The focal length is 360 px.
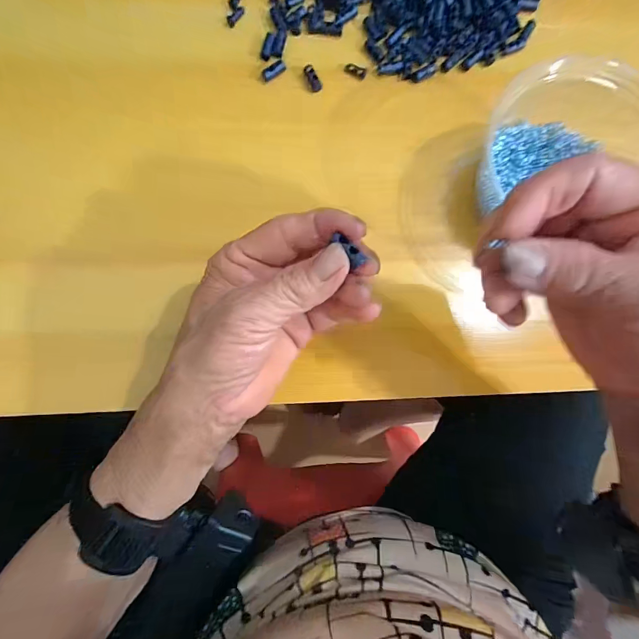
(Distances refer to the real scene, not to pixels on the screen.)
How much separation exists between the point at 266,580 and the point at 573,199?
1.063 ft

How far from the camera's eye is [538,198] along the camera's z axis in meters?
0.138

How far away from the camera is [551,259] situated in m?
0.140

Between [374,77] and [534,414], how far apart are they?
1.147 ft

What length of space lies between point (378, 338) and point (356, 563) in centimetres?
17.0

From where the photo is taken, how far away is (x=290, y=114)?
274 millimetres

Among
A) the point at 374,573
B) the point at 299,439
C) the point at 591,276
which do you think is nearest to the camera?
the point at 591,276

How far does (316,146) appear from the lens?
275mm

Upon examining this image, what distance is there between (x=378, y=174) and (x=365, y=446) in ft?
1.908

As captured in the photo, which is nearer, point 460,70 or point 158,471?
point 158,471

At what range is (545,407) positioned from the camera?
0.365 metres

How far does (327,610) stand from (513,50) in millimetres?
432

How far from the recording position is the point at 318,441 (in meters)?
0.728

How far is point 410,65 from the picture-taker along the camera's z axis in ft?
0.920

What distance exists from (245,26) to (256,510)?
1.983ft

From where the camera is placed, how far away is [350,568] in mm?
269

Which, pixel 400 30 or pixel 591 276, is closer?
pixel 591 276

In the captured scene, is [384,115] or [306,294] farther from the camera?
[384,115]

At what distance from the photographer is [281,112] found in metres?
0.274

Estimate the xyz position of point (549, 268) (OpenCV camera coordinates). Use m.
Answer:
(0.089, -0.020, 0.140)

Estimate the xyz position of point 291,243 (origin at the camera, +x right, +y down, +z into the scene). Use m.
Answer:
(-0.014, -0.038, 0.179)

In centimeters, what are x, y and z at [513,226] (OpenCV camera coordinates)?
(7.6, -3.6, 14.1)

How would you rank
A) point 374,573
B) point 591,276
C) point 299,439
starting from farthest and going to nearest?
point 299,439 > point 374,573 > point 591,276
